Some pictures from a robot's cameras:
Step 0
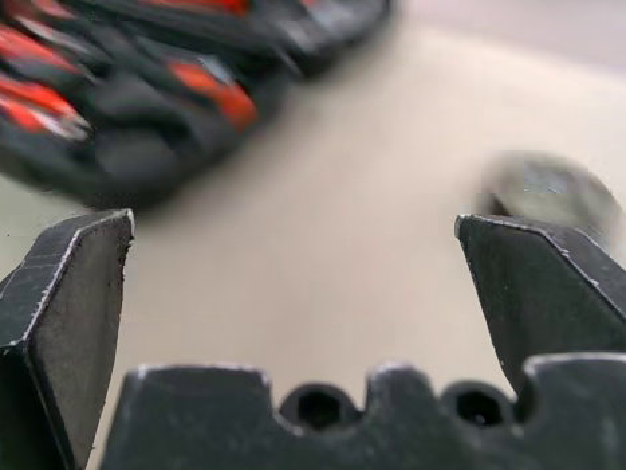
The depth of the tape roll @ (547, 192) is 238 millimetres.
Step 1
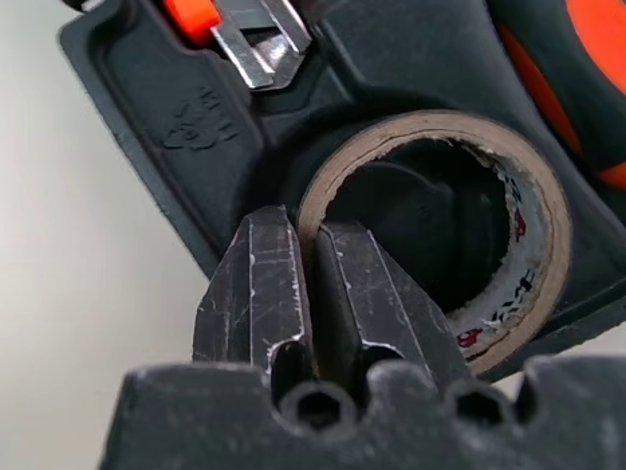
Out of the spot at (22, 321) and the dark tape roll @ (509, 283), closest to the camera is the dark tape roll @ (509, 283).
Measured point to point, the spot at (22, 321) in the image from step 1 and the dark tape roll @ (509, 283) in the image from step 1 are 114 millimetres apart.
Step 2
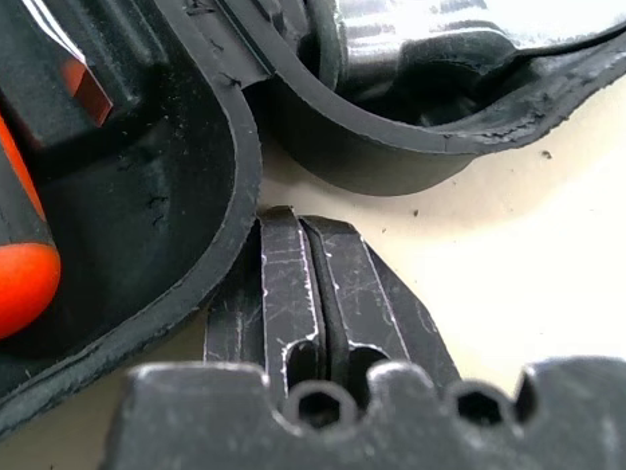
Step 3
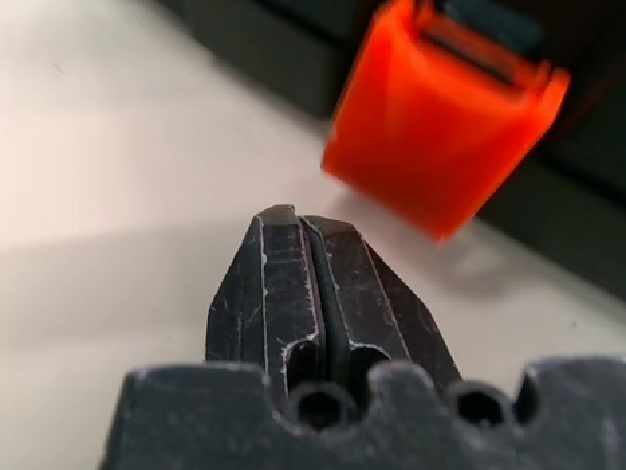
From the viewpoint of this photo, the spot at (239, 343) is 63 millimetres away.
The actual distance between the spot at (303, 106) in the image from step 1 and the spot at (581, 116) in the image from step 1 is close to 56 millimetres.
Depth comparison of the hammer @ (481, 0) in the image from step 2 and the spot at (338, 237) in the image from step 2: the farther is the hammer @ (481, 0) in the image from step 2.
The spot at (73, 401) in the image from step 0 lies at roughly 66 millimetres from the camera.
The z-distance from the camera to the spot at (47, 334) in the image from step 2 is 91 millimetres.
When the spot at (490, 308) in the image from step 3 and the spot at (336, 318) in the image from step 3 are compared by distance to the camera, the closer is the spot at (336, 318) in the image from step 3.
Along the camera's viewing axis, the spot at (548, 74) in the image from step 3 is 85 millimetres out.
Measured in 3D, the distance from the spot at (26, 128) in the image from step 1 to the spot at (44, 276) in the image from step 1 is 39 millimetres.
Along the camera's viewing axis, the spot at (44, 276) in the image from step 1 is 130 millimetres out.
